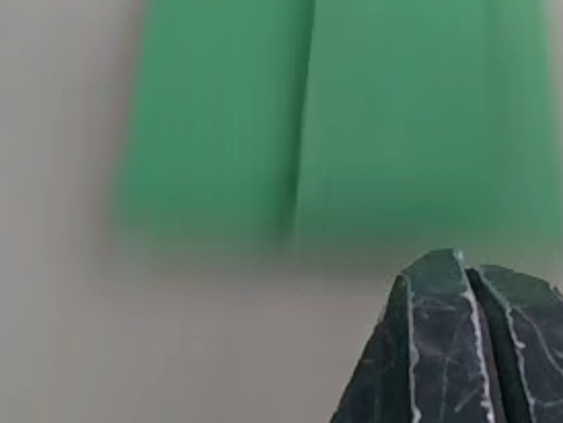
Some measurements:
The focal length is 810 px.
Q: Please tell me the depth of the spot at (463, 109) as seen from the camera. [centimeters] Just the number.
A: 12.3
Q: Depth to the spot at (496, 72), please. [centimeters] Just the number.
A: 12.6
Q: The spot at (496, 72) is how far from the spot at (551, 321) in centimeters? Just the number.
A: 6.4
Q: The spot at (370, 352) and the spot at (268, 243): which one is nearer to the camera?
A: spot at (370, 352)
Q: dist the spot at (136, 185) to the spot at (292, 140) in centimeters? Just the number.
A: 2.4
